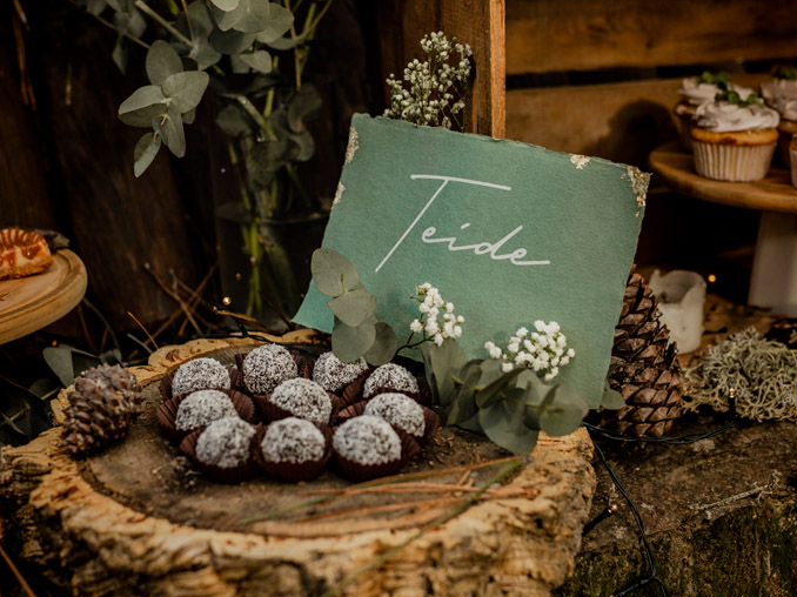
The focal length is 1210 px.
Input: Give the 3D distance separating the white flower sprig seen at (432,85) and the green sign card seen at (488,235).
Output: roughly 10.7 cm
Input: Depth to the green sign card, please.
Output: roughly 70.8 cm
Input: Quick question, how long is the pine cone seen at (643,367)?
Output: roughly 10.5 cm
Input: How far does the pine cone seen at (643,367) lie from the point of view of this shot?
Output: roughly 75.3 cm
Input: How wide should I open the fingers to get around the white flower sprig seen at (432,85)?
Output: roughly 5.8 cm
